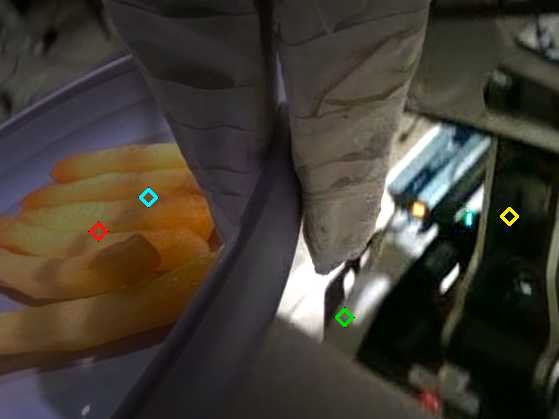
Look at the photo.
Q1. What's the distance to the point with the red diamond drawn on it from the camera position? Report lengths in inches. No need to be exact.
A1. Roughly 7 inches from the viewpoint.

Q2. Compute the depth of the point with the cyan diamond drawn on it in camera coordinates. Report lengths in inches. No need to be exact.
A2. 7 inches from the camera.

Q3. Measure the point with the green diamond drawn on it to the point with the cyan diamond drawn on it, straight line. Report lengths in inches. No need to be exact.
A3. Around 34 inches.

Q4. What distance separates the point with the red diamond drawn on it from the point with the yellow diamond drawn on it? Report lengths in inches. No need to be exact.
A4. Somewhere around 32 inches.

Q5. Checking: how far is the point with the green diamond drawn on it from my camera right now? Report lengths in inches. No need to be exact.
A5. Roughly 40 inches.

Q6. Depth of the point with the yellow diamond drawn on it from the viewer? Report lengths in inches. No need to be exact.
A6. Close to 36 inches.

